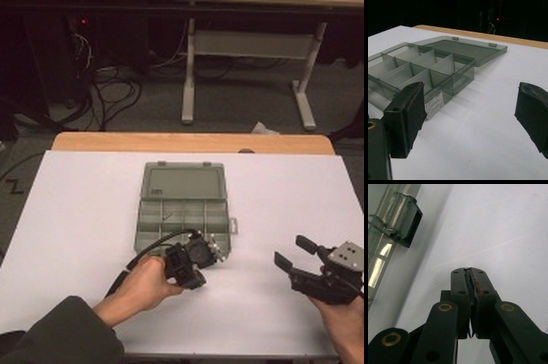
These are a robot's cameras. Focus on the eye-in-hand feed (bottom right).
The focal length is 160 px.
range the latch at [405, 219] to the spot at [533, 260]:
9.5 cm
less depth (the spot at [442, 194] vs the latch at [405, 219]):
the latch at [405, 219]
farther from camera (the spot at [368, 198] vs the spot at [485, 322]):
the spot at [368, 198]
the spot at [547, 309] depth value:
12.5 cm
distance the spot at [368, 198] to the spot at [547, 309]:
15.8 cm
the spot at [375, 278] distance from lens:
11.7 cm
the spot at [504, 251] depth estimate:
12.4 cm
true distance the spot at [504, 251] to the spot at [442, 194]:
6.4 cm
